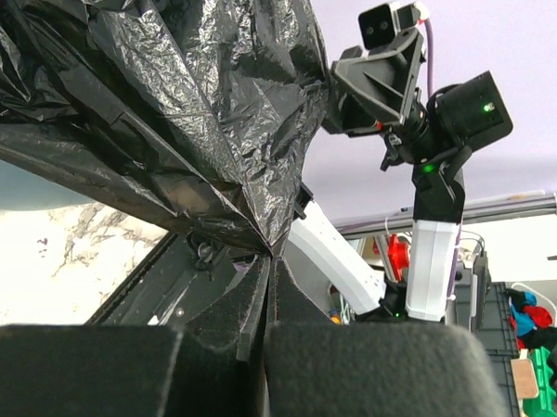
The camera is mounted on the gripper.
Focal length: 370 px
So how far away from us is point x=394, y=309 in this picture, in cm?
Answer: 56.7 centimetres
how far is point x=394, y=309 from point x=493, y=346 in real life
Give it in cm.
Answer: 199.5 centimetres
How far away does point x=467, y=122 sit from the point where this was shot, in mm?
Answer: 379 millimetres
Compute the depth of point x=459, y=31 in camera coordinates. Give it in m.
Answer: 0.623 metres
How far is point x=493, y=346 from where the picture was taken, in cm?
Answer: 209.6 centimetres
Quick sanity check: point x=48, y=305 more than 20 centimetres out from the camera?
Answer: yes
